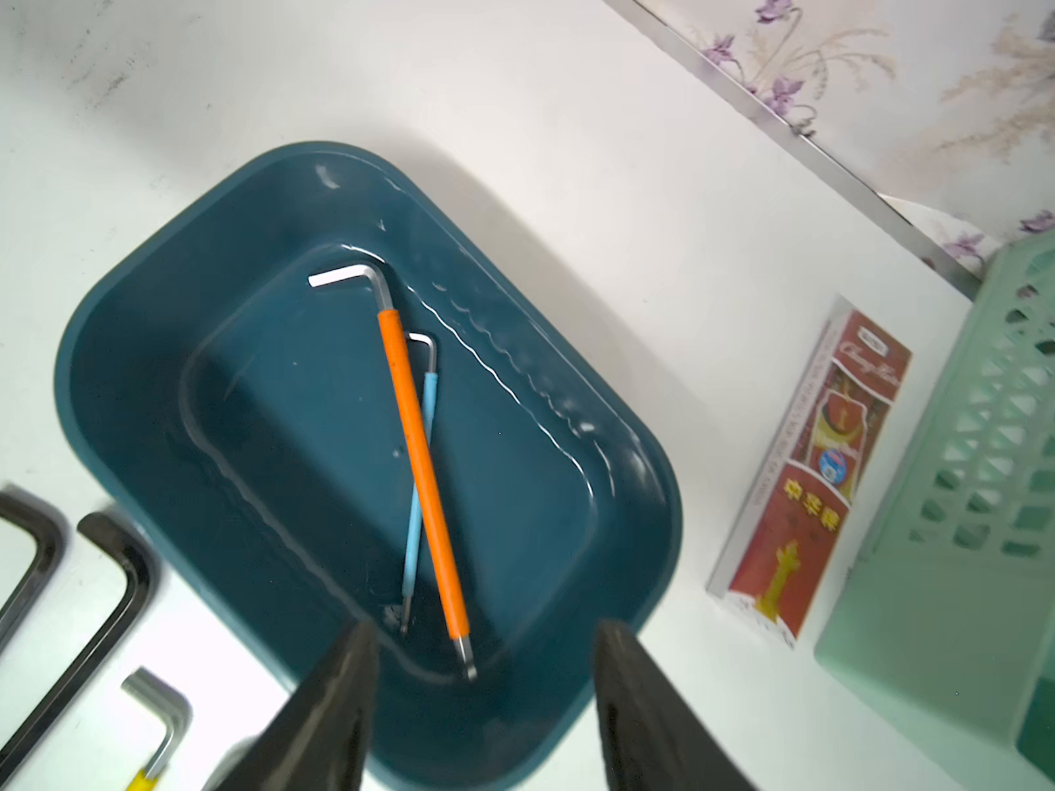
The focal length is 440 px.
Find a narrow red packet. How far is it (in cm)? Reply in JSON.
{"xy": [792, 517], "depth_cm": 25.7}
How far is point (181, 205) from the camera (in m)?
0.245
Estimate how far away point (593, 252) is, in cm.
28.0
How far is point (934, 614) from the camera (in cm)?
21.4
